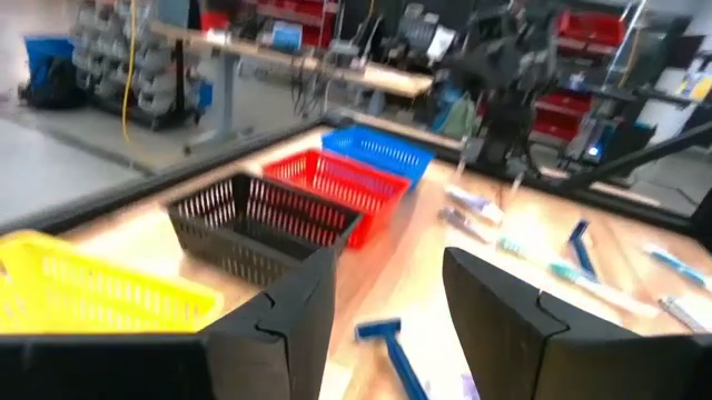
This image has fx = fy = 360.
Query: 0.12 metres — is the spot at (307, 343) closer than that to the camera?
A. Yes
B. No
Result: A
Query: What's the as-the-crow-flies distance from the spot at (289, 290) to the spot at (604, 80)?
A. 1.04 metres
B. 2.16 metres
C. 0.51 metres
D. 4.46 metres
Result: D
Query: Out of the spot at (604, 80) and the spot at (289, 290), which is closer in?
A. the spot at (604, 80)
B. the spot at (289, 290)
Result: B
Query: Looking at this photo, is the spot at (304, 330) farther from the camera than the spot at (151, 101)?
A. No
B. Yes
Result: A
